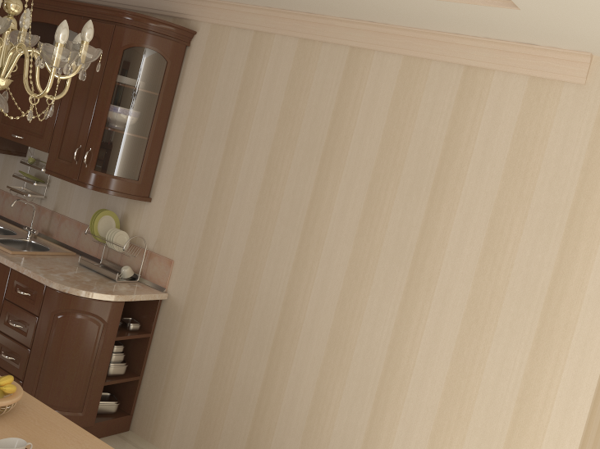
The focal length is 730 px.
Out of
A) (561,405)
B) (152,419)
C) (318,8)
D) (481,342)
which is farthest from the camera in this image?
(152,419)

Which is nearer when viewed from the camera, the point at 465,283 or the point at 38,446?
the point at 38,446

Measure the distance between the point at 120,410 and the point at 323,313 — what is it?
4.79ft

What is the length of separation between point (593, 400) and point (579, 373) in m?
0.12

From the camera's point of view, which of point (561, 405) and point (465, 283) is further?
point (465, 283)

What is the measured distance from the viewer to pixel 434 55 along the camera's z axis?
3.33 metres

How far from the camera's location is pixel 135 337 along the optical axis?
4085 millimetres

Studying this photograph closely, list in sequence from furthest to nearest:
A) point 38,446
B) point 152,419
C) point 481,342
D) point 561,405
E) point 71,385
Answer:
1. point 152,419
2. point 71,385
3. point 481,342
4. point 561,405
5. point 38,446

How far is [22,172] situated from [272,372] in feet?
7.11

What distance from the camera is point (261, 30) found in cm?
389

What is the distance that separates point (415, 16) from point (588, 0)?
100 cm

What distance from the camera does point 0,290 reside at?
403cm

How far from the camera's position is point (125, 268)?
421cm

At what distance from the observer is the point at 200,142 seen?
410cm

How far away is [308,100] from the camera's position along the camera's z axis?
3.72 meters

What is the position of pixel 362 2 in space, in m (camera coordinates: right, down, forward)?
(0.27, -0.96, 3.10)

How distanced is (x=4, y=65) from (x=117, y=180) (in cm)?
216

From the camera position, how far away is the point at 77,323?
380cm

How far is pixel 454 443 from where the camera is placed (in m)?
3.20

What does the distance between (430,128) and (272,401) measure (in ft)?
5.19

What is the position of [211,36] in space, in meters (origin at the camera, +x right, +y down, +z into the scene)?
(-0.50, -1.07, 4.10)

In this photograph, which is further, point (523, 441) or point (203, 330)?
point (203, 330)

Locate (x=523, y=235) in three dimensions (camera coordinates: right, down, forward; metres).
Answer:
(0.95, 0.05, 3.07)
